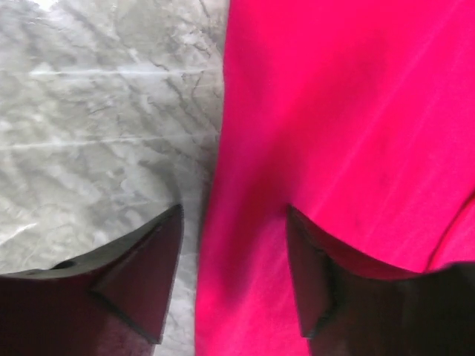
**Question:** How far off are the gripper fingertips from the red cloth at x=349, y=126?
**Answer:** Something like 7.1 cm.

